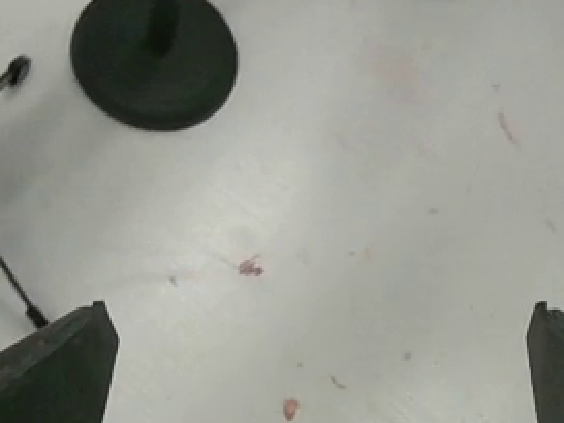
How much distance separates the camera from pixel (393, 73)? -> 60.3 centimetres
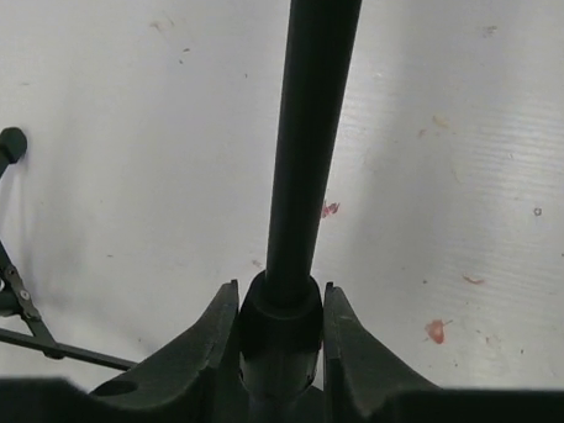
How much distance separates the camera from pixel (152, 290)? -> 28.9 centimetres
